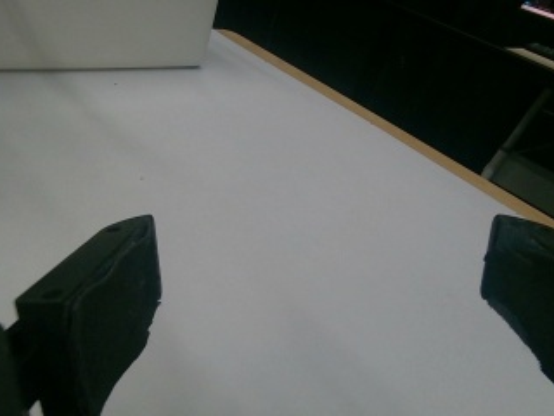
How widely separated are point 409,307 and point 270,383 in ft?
0.364

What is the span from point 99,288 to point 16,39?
0.356 m

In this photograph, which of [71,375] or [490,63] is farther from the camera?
[490,63]

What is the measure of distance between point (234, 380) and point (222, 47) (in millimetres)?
507

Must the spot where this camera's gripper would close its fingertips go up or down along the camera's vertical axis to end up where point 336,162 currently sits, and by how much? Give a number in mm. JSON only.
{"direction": "up", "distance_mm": 52}

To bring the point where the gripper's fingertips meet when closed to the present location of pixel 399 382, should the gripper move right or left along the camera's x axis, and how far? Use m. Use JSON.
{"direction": "right", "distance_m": 0.052}

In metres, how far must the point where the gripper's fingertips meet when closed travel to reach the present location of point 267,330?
0.107

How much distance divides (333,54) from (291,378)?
1.616 meters

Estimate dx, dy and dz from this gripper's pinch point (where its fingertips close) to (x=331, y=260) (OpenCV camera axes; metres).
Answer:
(0.026, 0.029, 0.144)

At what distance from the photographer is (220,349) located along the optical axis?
0.605 feet

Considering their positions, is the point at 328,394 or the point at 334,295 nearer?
the point at 328,394

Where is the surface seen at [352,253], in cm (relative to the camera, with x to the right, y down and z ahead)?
(5.4, 3.3, 26.8)

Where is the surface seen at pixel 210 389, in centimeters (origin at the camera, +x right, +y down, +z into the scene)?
(-3.0, 8.1, 16.8)

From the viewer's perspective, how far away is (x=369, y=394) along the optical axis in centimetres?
18.5

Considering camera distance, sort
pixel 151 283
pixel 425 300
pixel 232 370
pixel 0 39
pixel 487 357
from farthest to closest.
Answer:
pixel 0 39
pixel 425 300
pixel 487 357
pixel 232 370
pixel 151 283

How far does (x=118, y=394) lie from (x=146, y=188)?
0.143 meters

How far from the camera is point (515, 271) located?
83 mm

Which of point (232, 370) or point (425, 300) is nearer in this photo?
point (232, 370)

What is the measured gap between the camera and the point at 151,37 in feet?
1.314

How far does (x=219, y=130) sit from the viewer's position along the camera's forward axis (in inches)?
14.12

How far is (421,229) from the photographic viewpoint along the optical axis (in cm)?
31.8

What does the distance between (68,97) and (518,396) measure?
0.395m

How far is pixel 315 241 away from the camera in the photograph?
0.268 meters

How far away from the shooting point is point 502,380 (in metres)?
0.213

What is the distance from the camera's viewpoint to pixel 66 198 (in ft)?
0.781

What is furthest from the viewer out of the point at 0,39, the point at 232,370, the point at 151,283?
the point at 0,39

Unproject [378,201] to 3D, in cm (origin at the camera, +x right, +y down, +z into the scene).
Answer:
(9.1, -0.5, 33.5)
